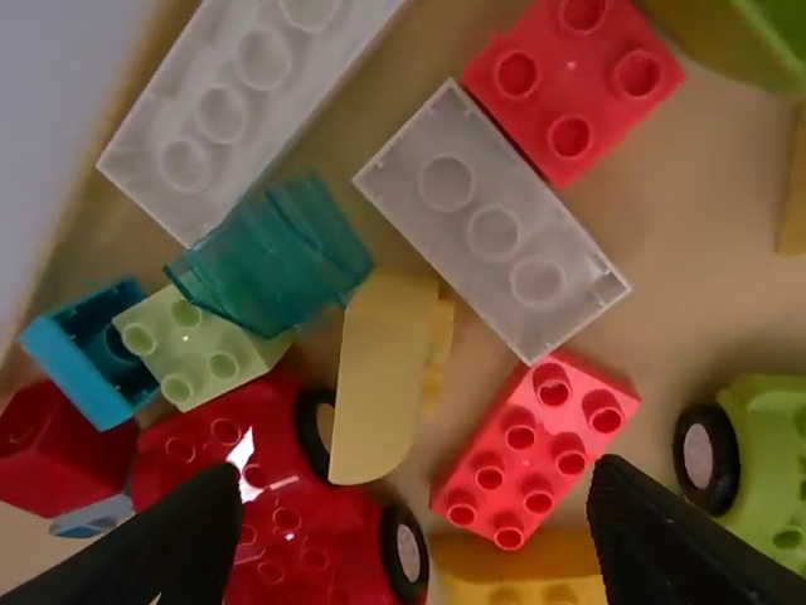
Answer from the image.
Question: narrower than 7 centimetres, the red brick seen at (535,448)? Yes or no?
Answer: yes

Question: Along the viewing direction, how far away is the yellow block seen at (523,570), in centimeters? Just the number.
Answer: 15.0

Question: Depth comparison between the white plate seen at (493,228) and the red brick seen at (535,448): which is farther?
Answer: red brick

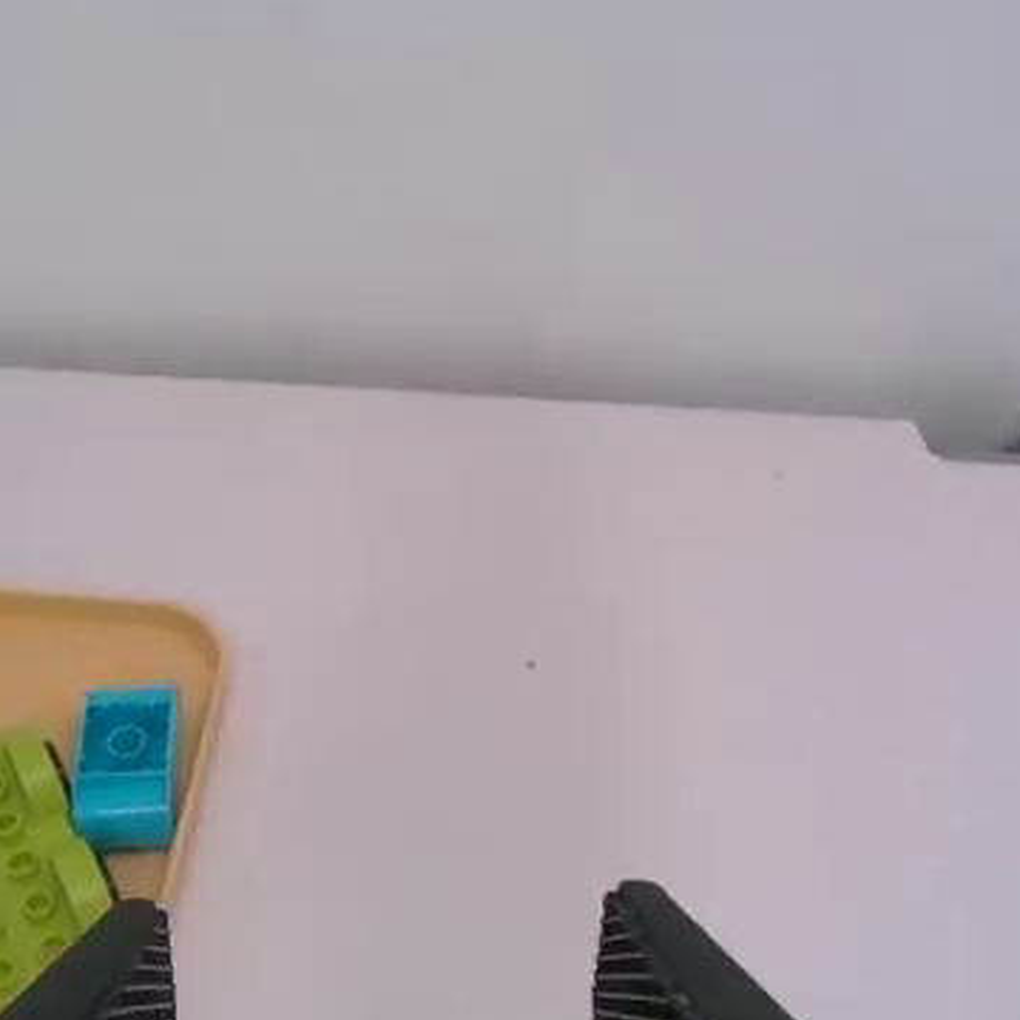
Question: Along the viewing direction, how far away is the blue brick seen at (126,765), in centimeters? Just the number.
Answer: 36.9

